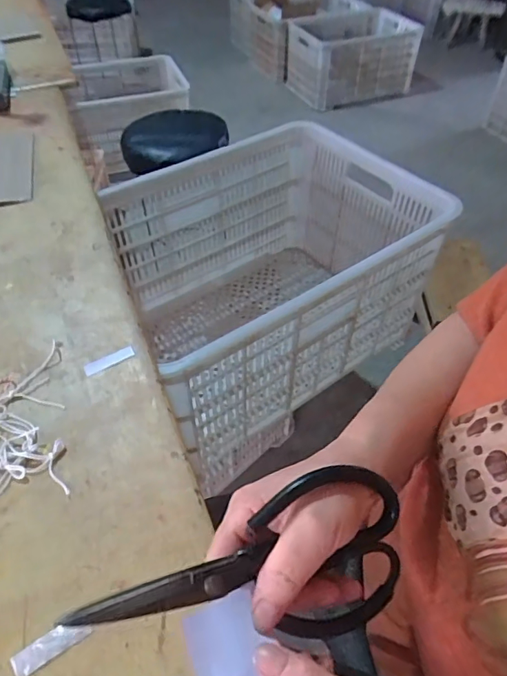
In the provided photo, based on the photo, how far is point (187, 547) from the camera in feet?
1.069

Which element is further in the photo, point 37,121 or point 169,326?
point 169,326

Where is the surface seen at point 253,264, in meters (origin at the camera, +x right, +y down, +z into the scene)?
(-0.001, -0.180, 1.165)

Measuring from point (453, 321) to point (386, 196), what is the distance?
0.572 m

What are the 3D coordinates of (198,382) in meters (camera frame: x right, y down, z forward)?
(-0.073, 0.060, 0.628)

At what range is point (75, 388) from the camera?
1.394 feet

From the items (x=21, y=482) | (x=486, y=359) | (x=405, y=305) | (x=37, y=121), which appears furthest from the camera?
(x=405, y=305)

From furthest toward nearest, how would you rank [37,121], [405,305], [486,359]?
[405,305] → [37,121] → [486,359]

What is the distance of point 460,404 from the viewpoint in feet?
1.095

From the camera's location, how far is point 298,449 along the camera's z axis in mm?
1216

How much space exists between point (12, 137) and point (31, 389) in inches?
20.92

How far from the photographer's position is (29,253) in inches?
21.78

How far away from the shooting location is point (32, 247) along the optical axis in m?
0.561

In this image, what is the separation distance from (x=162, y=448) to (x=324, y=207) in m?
0.848

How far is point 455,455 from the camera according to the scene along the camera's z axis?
0.320m

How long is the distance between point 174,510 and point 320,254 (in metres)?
0.924

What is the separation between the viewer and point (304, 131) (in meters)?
1.040

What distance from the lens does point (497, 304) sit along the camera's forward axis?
0.367 metres

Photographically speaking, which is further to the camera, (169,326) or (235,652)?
(169,326)

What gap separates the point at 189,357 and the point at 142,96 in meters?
1.889

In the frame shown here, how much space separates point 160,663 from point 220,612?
0.084 metres

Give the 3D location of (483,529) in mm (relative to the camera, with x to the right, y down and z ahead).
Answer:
(140, 116, 287)

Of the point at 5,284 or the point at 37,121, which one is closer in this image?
the point at 5,284
